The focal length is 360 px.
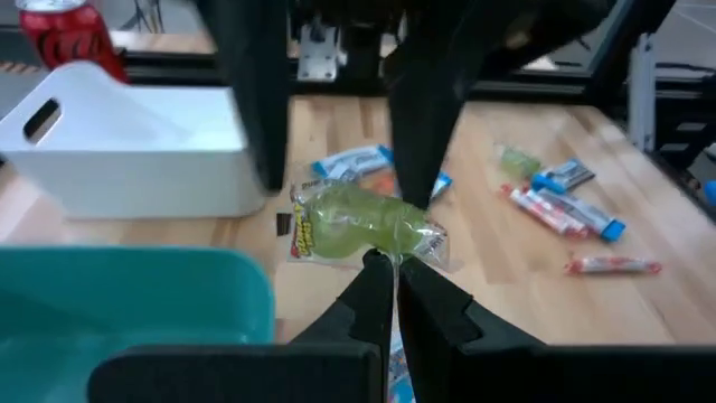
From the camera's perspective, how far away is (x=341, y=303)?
0.072 m

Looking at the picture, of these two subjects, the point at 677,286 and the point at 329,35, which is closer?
the point at 677,286

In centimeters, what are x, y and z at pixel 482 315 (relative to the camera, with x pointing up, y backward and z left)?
(-2.1, -6.8, -2.3)

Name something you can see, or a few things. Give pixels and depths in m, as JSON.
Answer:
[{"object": "teal tray", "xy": [124, 293], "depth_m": 0.222}]

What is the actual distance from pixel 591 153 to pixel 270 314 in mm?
445

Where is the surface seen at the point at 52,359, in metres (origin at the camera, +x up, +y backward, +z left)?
(-0.098, -0.226, 0.194)

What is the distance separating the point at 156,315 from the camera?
0.236 metres

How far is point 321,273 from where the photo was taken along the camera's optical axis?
0.295 m

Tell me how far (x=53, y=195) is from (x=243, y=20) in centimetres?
29.6

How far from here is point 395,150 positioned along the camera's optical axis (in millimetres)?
130

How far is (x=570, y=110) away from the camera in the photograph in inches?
20.66

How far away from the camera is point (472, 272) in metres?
0.308

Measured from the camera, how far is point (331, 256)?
11.4 centimetres

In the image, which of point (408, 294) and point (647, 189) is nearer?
point (408, 294)

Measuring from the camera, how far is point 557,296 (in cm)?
29.9

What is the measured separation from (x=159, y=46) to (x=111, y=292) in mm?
441

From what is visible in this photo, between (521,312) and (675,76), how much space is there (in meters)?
0.570

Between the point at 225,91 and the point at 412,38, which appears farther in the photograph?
the point at 225,91
